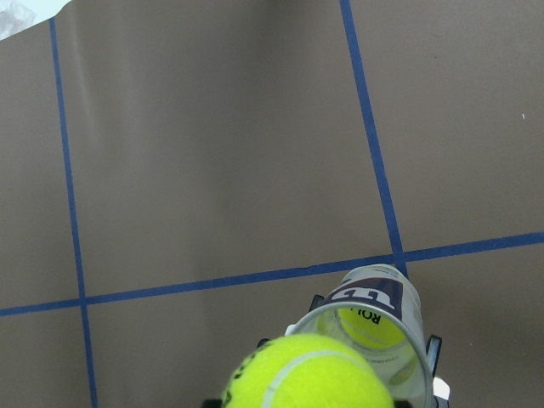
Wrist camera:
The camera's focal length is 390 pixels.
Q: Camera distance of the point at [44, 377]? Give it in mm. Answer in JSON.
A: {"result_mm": 532}
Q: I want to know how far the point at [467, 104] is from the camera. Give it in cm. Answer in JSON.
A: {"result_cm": 37.2}
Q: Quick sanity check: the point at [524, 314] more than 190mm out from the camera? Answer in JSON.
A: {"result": true}
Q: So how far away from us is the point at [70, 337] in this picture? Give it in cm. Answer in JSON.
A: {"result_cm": 52.1}
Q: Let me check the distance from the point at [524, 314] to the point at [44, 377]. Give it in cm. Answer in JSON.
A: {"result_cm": 58.3}
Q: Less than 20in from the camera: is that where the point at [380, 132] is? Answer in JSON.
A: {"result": true}
